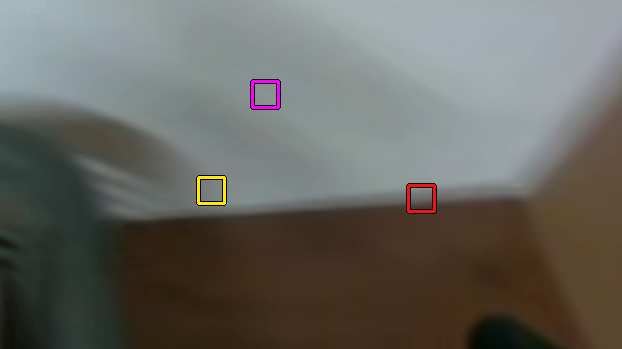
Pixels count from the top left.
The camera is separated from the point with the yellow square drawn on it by 65 centimetres.
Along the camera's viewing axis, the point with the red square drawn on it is 75 centimetres out.
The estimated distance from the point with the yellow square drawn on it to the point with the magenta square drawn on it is 14 centimetres.
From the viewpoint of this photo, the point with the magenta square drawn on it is 55 centimetres away.
